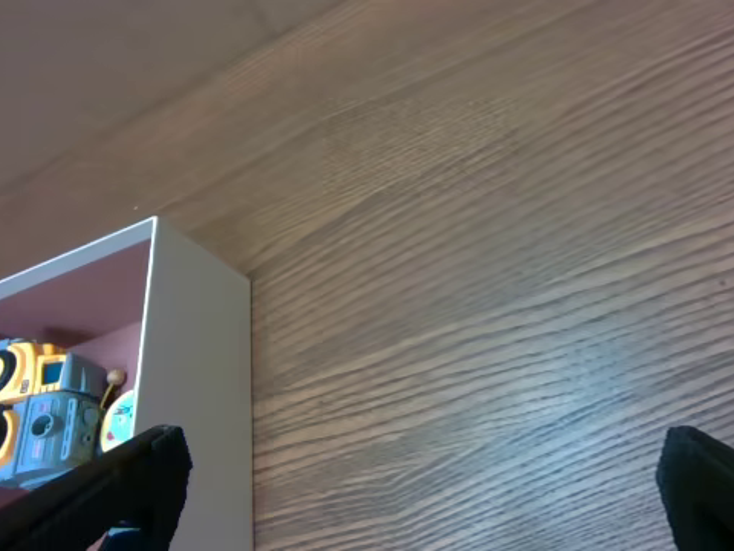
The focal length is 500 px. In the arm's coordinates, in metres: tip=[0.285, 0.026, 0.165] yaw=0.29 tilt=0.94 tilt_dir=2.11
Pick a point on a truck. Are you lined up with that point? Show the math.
Truck: pixel (23, 421)
Going straight down, the gripper lands at: (533, 499)
Gap right in the image ~ -0.309 m
Gap up in the image ~ 0.044 m
Image right, in the arm's axes = (cos(yaw), sin(yaw)) = (cos(0.29), sin(0.29)) = (0.958, 0.286)
Image up, in the arm's axes = (-sin(yaw), cos(yaw)) = (-0.286, 0.958)
Move = gap right * image right + gap up * image up = -0.309 * (0.958, 0.286) + 0.044 * (-0.286, 0.958) = (-0.309, -0.046) m
Goal = tip + move = (0.285, 0.026) + (-0.309, -0.046) = (-0.024, -0.020) m
Length of the move = sqrt((-0.309)**2 + (-0.046)**2) = 0.312 m
Lined up (within 0.02 m)? 0.312 >= 0.02, so no
